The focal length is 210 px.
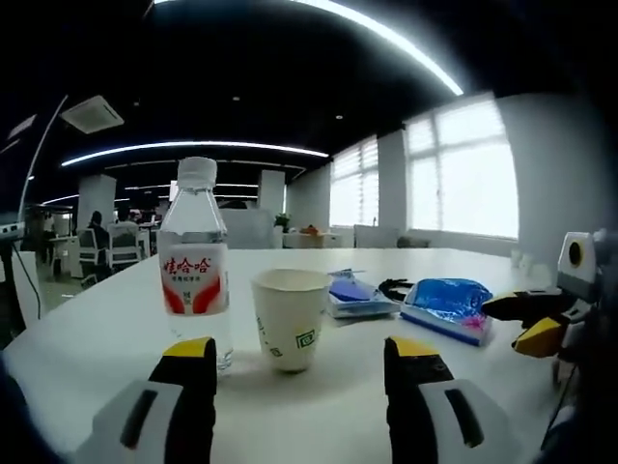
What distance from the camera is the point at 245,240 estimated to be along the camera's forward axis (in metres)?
1.36

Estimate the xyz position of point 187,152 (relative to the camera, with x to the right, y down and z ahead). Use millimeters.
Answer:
(-2714, -2155, 3796)

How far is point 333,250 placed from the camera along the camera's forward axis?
110.8 cm

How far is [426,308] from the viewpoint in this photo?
236mm

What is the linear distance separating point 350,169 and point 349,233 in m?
1.36

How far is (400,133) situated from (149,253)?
4.33 m

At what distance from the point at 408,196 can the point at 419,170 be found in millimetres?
415

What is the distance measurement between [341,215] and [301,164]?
6.785 feet

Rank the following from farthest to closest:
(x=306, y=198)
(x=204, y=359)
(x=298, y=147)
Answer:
1. (x=306, y=198)
2. (x=298, y=147)
3. (x=204, y=359)

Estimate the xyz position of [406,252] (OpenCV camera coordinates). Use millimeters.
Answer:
(572, 40, 1067)

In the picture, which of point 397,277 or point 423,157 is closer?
point 397,277

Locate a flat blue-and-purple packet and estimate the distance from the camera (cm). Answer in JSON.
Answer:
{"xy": [355, 292], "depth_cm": 34.3}

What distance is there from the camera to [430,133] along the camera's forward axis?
210.1cm

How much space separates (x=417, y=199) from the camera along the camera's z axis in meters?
2.45

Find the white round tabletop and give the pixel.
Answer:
(88,337)

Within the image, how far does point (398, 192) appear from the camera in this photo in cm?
275.9

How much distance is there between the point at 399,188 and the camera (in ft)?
8.97

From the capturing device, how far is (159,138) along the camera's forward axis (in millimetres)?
2863

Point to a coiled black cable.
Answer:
(394,286)

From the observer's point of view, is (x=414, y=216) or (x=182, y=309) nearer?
(x=182, y=309)
